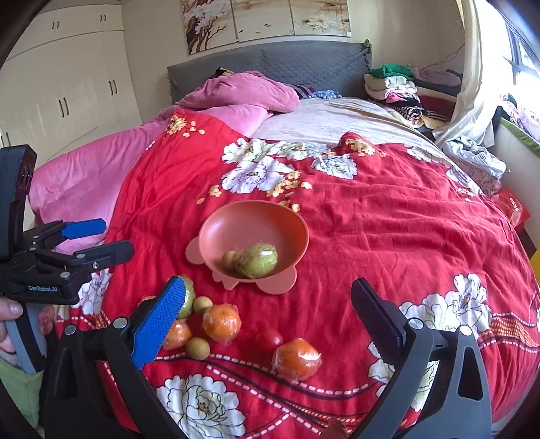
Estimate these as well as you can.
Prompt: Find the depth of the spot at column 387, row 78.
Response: 1138 millimetres.

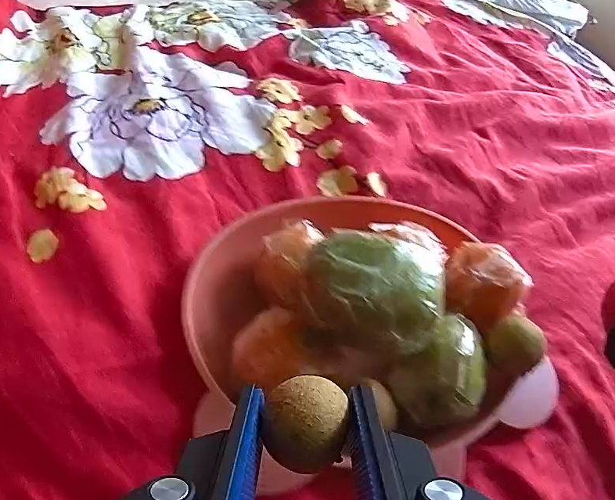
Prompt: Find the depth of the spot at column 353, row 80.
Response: 335 millimetres.

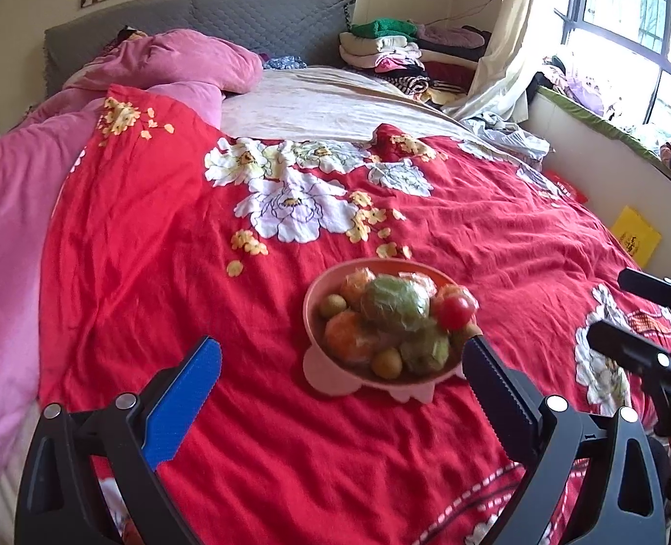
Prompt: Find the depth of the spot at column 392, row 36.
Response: 1312 millimetres.

